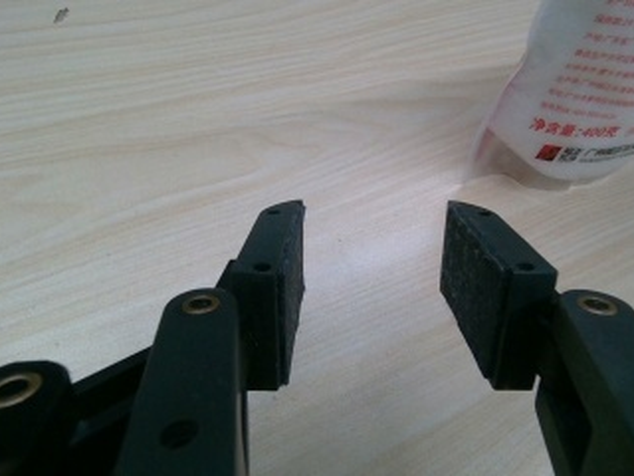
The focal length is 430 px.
1. What depth does the camera see point <419, 387> at? A rough figure will do. Tell me briefly.
14cm, roughly.
2. How far from the camera would you say point <355, 415> is? A rough figure will do. Tell me briefly.
The depth is 14cm.
3. I'm checking: point <286, 121> further than 15cm from the camera? (yes/no)
yes
